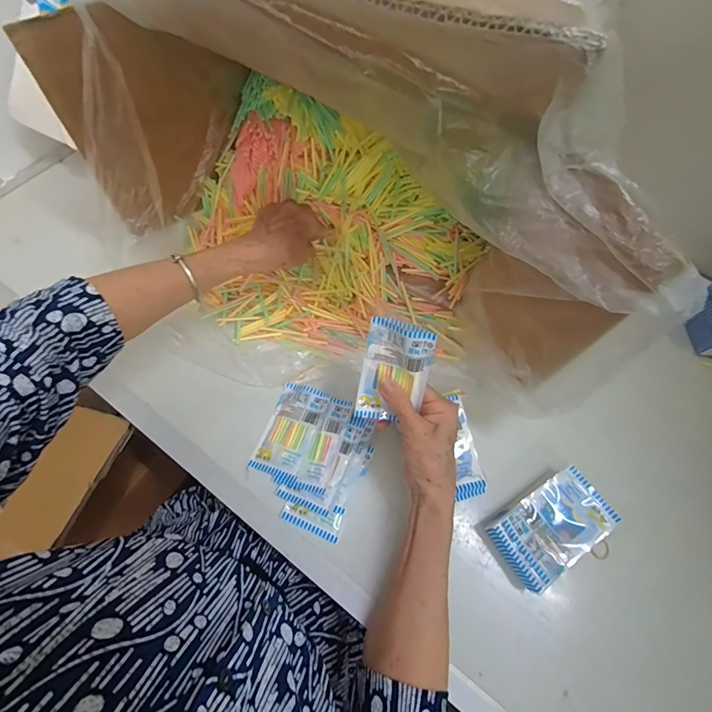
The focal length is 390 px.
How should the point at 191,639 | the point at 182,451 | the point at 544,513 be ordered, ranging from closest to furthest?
the point at 191,639
the point at 544,513
the point at 182,451

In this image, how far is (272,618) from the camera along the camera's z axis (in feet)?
1.070

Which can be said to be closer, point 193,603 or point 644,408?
point 193,603

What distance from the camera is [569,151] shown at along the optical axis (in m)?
0.224

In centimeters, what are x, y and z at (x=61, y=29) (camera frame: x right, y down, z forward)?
(-25.2, -28.0, 32.7)

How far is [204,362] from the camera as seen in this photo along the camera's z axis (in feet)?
1.577

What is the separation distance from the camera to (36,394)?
0.928 feet

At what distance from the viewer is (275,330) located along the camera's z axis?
50.0cm

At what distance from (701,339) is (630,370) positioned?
0.086 meters

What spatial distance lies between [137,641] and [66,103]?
0.448m

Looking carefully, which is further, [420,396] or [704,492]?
[704,492]

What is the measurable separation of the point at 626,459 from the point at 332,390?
0.413m

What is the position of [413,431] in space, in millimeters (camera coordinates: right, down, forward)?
(52, 67, 355)

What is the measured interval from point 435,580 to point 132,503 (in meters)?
0.669

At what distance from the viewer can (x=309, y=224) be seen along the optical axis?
0.429 meters

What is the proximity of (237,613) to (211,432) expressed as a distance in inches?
7.99

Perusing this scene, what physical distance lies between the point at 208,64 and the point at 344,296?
293 millimetres

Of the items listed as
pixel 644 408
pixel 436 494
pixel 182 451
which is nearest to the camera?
pixel 436 494

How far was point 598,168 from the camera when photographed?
235mm

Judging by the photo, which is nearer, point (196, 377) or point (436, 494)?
point (436, 494)

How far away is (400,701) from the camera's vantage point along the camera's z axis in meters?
0.316

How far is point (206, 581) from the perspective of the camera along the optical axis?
311 millimetres

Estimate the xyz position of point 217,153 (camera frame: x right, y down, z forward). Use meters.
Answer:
(-0.179, -0.263, 0.497)
